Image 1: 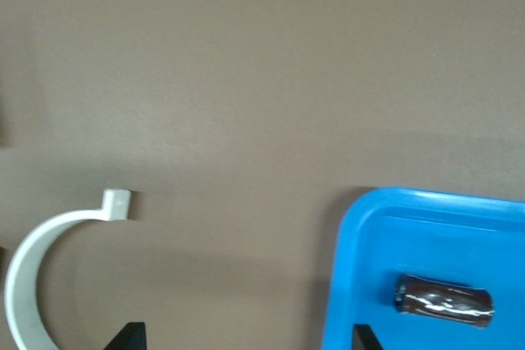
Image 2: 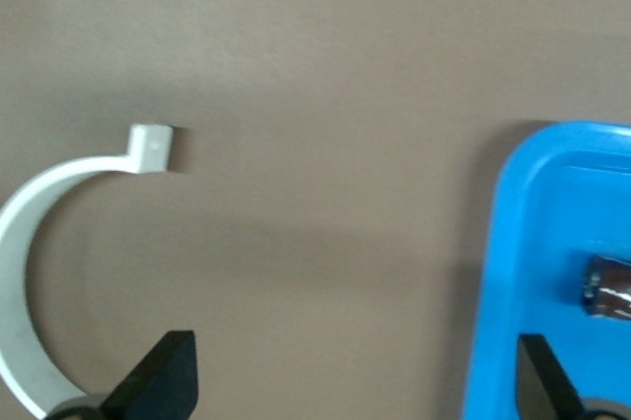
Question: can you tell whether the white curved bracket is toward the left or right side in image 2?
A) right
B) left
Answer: B

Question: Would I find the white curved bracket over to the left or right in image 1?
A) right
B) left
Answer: B

